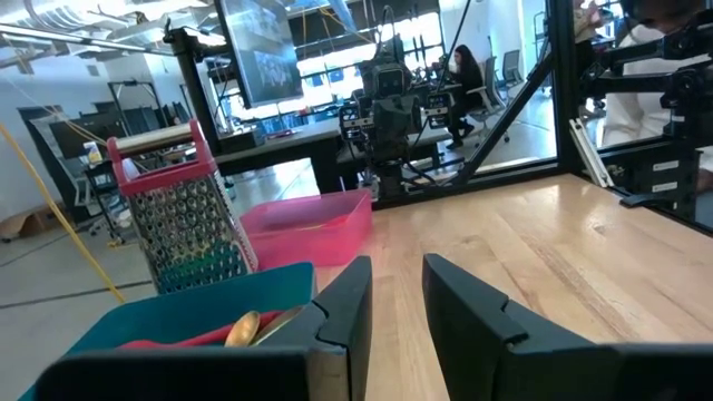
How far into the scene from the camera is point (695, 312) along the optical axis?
31.0cm

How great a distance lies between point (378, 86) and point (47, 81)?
555.2cm

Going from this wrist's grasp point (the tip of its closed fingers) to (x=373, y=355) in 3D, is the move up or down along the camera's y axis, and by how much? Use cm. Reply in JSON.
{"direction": "down", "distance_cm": 12.9}

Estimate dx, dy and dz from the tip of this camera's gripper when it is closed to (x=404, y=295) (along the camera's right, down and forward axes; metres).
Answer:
(0.045, 0.092, 0.330)

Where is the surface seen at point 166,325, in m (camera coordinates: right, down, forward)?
(-0.229, 0.144, 0.426)

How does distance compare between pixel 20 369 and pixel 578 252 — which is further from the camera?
pixel 20 369

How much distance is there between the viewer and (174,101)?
504.0 cm

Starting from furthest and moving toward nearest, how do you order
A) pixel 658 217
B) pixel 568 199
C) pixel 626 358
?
pixel 568 199 > pixel 658 217 > pixel 626 358

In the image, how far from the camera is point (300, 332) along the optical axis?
6.2cm

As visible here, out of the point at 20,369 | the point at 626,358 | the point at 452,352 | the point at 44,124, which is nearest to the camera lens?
the point at 626,358

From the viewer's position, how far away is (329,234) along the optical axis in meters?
0.546

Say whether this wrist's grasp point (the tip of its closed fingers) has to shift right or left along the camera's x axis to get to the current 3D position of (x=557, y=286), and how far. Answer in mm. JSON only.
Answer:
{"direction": "right", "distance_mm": 203}

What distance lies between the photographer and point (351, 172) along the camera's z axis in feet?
3.656

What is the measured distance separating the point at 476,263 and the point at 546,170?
0.367 meters

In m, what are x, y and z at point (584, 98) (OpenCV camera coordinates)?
(0.459, -0.216, 0.730)

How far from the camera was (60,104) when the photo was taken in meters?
4.441

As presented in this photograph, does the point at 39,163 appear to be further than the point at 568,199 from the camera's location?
Yes

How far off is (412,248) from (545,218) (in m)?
0.207

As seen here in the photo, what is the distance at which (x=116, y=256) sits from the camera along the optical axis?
143.88 inches

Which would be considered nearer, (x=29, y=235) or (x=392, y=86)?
(x=392, y=86)

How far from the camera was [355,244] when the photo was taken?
1.918 ft

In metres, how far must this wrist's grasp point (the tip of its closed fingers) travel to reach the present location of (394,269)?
0.408

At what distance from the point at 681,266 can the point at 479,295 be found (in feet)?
1.412

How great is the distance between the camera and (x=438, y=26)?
391.6cm

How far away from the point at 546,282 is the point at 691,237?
185mm

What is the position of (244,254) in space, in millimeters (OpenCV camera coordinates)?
(-156, 68, 488)

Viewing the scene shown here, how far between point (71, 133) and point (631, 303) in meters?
5.226
